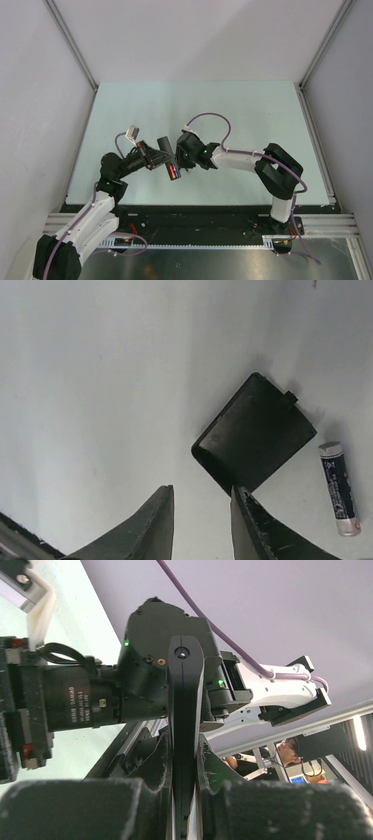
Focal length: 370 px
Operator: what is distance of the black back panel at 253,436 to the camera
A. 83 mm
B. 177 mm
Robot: B
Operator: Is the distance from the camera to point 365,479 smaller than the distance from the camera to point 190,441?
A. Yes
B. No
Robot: A
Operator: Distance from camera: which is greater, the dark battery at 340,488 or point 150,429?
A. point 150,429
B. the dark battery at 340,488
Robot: A
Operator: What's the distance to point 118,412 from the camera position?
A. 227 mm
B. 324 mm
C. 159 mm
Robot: A
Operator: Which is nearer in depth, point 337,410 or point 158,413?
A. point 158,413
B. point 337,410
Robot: B
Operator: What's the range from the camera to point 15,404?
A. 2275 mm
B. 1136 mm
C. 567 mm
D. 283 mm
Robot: D
